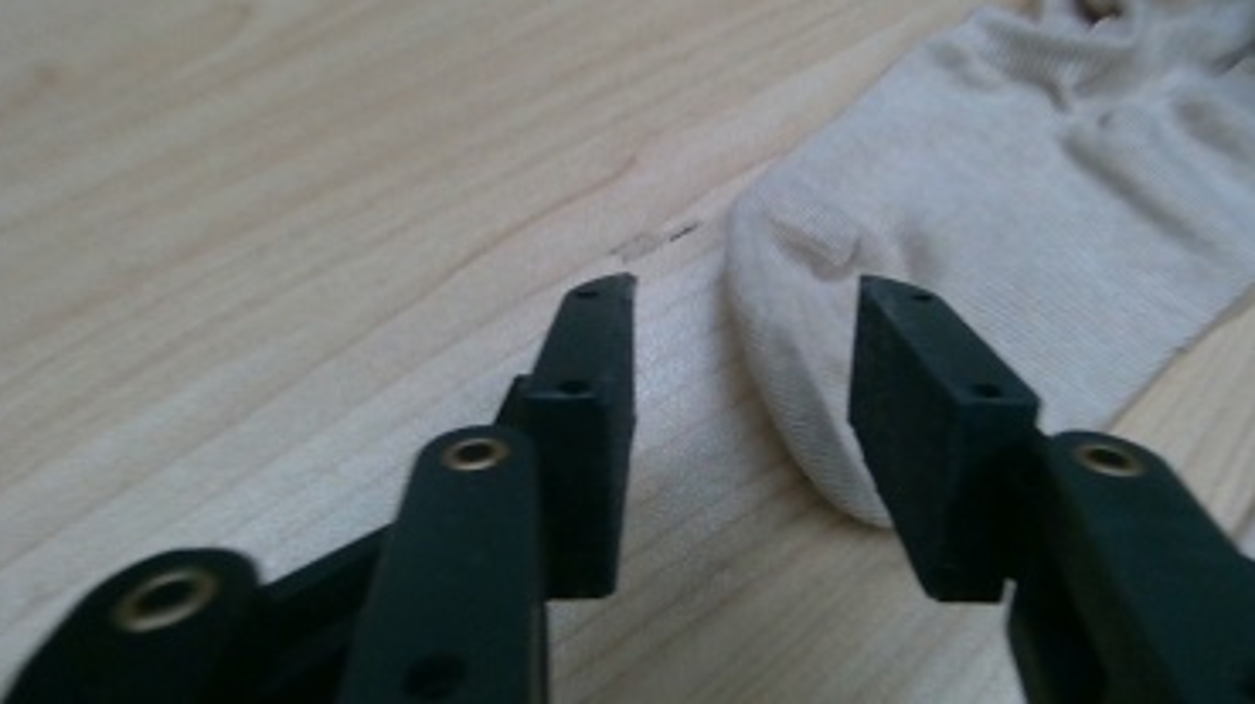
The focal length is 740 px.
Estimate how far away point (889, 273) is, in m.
0.137
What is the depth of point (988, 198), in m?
0.157
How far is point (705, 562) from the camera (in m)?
0.116
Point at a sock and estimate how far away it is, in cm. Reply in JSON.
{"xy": [1073, 168], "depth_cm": 16.3}
